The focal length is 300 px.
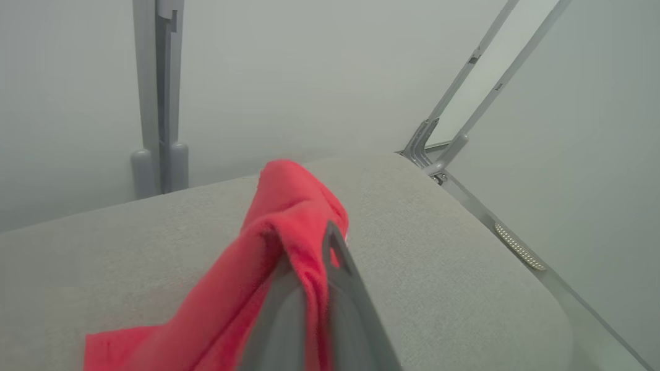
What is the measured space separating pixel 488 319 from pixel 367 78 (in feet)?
2.06

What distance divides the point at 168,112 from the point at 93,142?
136mm

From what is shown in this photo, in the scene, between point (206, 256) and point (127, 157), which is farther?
point (127, 157)

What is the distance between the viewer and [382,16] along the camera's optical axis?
68.6 cm

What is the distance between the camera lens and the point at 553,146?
3.079 ft

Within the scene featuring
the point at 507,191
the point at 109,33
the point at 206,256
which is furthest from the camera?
the point at 507,191

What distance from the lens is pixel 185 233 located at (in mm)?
350

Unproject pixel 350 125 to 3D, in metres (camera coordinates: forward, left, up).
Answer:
(0.948, -0.062, 0.186)

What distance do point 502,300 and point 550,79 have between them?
77.5cm

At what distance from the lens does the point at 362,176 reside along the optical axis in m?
0.57

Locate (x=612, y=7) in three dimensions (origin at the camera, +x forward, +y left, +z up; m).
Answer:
(0.783, -0.745, 0.471)

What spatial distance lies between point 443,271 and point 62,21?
0.63 metres

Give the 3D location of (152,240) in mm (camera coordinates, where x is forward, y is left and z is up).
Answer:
(328, 196, -61)

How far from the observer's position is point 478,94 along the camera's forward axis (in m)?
1.09

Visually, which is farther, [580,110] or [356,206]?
[580,110]

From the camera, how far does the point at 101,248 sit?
0.992 ft

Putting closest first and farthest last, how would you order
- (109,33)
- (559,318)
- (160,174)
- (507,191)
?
(109,33) < (559,318) < (160,174) < (507,191)

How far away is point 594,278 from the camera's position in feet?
2.99

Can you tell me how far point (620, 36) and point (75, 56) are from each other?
1.20 m

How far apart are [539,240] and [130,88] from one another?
3.907ft

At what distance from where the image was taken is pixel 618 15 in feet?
2.54

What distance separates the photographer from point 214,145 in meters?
0.70

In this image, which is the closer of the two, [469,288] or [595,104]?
[469,288]
